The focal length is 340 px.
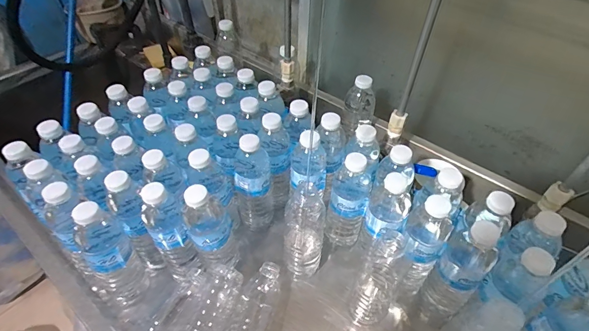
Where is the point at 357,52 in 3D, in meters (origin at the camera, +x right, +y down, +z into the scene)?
(0.148, -0.267, 0.810)

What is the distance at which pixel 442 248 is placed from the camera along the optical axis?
19.23 inches

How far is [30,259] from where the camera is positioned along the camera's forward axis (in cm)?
138.6

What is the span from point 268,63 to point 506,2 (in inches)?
24.79

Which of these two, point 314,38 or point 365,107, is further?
point 314,38

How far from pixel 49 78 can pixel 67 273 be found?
2.805 ft

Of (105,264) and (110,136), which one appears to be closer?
(105,264)

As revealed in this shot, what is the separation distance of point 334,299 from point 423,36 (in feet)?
1.419

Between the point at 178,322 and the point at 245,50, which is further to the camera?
the point at 245,50

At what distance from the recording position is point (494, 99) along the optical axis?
654 mm

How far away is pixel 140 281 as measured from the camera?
580 millimetres

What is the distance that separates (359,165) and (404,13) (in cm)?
45.5

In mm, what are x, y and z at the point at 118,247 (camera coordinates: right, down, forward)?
(-245, 115, 480)

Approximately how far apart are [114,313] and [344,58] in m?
0.694

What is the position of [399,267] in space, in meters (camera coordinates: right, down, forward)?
(0.177, 0.172, 0.582)

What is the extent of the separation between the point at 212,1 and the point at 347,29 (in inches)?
18.29

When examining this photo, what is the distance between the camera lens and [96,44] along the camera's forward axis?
3.863 ft

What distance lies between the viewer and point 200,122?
2.061 feet

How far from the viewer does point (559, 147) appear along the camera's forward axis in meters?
0.617

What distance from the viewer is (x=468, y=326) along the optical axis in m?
0.384

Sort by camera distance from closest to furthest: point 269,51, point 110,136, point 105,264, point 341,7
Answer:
point 105,264
point 110,136
point 341,7
point 269,51

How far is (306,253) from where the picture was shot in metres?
0.567

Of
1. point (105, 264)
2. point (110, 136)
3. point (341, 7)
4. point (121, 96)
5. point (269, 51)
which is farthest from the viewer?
point (269, 51)
